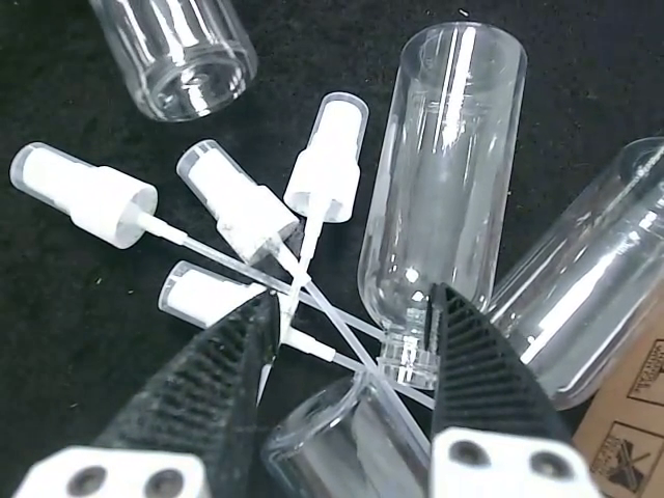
At what distance from the camera does the spot at pixel [648, 64] appear? Answer: Approx. 208 mm.
From where this photo was taken, how far away is the loose spray tops near [232, 214]? Answer: Approx. 170 mm.
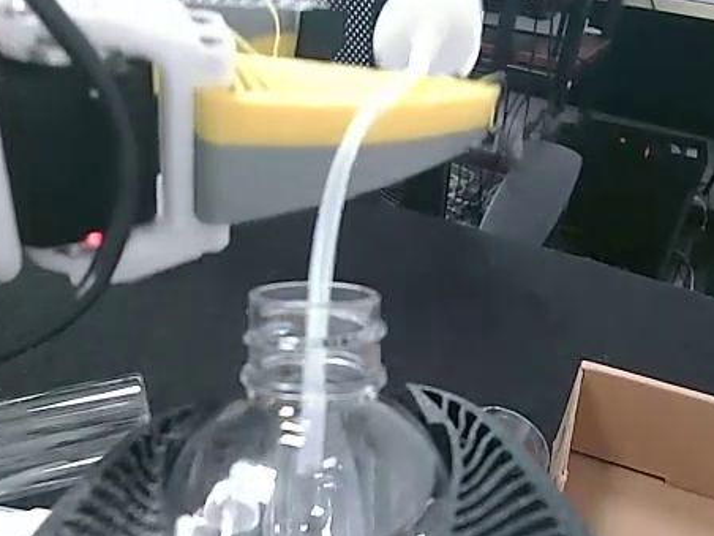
At what distance from the camera does the spot at pixel [300, 497] appear? Answer: Approx. 105 mm.
From where this photo was taken, how far away is the spot at pixel [158, 116]? Answer: Approx. 119 mm.
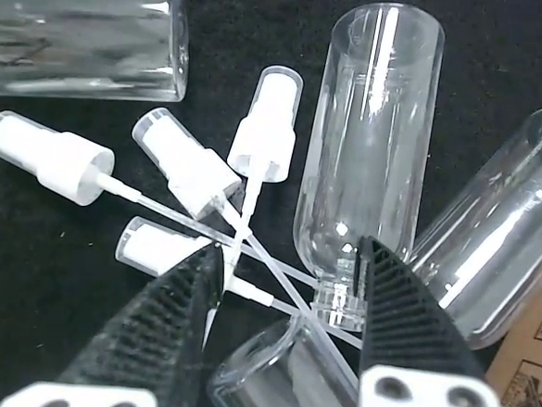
At what distance from the camera does the box near [539, 346] appear? Answer: Approx. 161 mm.
From where this photo was taken, how far away is the spot at pixel [20, 236]? Answer: Approx. 174 mm.
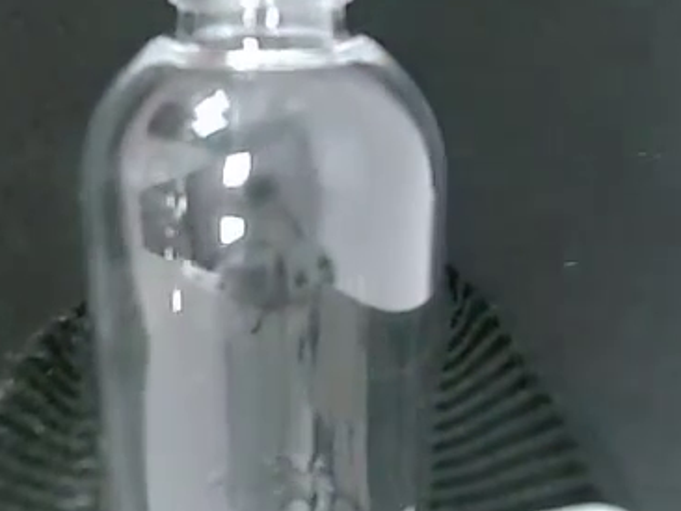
At what distance from the camera does the spot at pixel [657, 348] appear? Answer: Approx. 206 mm.
From where this photo was taken, how far away is the spot at pixel [440, 34]? Answer: Approx. 162 mm.
